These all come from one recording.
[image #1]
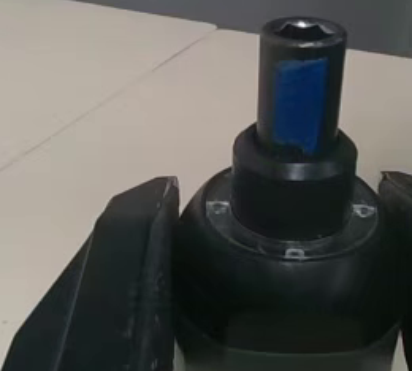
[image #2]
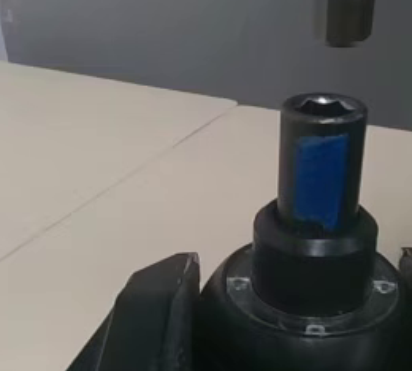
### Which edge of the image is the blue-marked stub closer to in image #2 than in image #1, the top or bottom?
bottom

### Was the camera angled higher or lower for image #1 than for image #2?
lower

